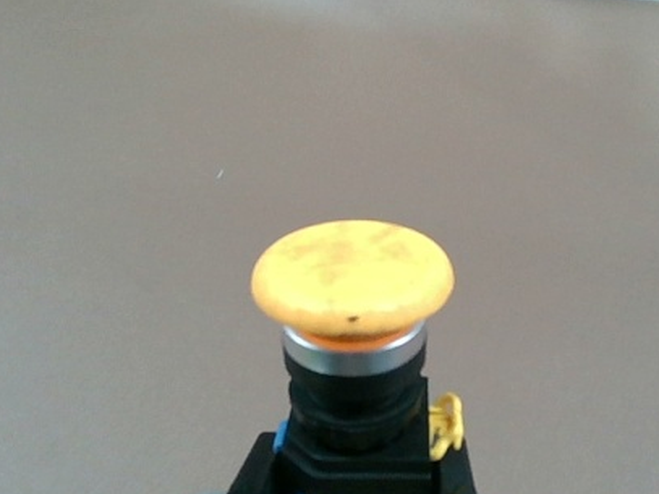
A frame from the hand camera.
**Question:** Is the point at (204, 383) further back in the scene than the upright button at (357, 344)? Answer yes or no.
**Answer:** Yes.

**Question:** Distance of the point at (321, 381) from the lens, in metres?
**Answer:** Around 0.119 metres.

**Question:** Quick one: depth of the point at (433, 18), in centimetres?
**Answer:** Around 49.4 centimetres.

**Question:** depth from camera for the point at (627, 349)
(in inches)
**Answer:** Around 11.0 inches.

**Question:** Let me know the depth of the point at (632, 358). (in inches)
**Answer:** Around 10.9 inches.

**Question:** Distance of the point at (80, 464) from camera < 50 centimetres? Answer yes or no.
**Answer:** Yes.

